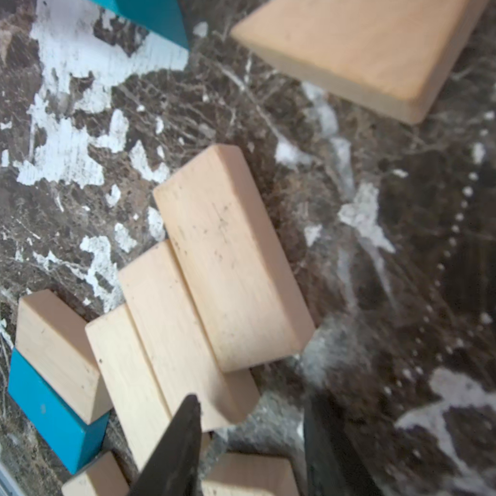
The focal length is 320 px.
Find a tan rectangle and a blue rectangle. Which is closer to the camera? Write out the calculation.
Tan rectangle: at (258, 323), depth ≈ 9.2 cm
Blue rectangle: at (72, 438), depth ≈ 14.9 cm
Comparison: 9.2 < 14.9
Closer: tan rectangle
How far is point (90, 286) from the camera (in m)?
0.15
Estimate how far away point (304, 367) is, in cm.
10.3
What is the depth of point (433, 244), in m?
0.08
